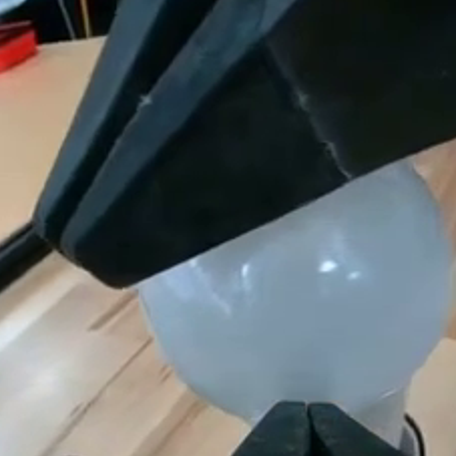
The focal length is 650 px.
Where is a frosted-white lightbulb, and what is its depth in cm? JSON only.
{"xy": [310, 302], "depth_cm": 11.1}
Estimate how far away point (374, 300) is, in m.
0.112
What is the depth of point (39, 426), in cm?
31.1
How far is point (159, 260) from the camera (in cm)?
10.3
